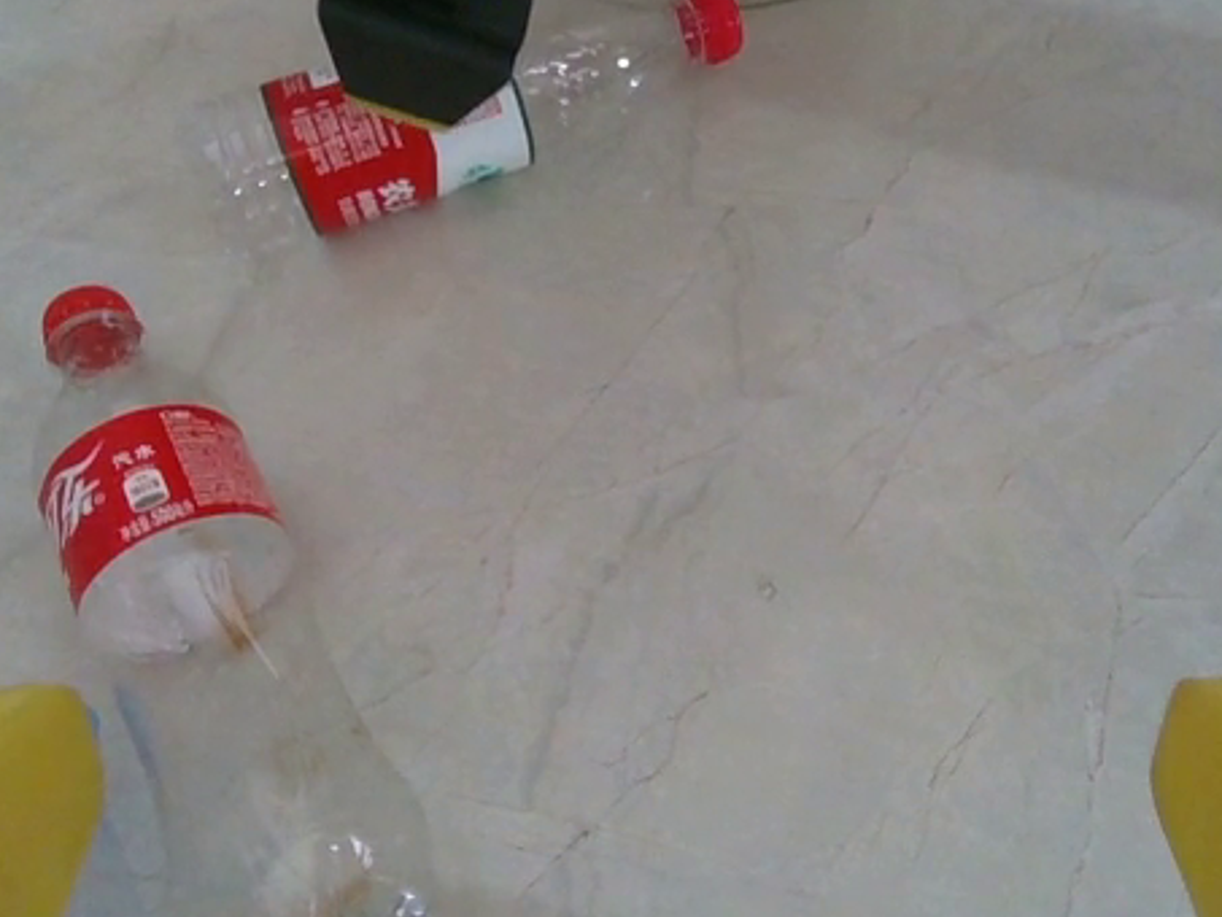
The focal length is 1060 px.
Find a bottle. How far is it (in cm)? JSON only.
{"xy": [303, 160], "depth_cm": 38.5}
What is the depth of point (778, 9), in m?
0.50
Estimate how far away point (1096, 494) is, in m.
0.33
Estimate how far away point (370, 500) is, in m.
0.36
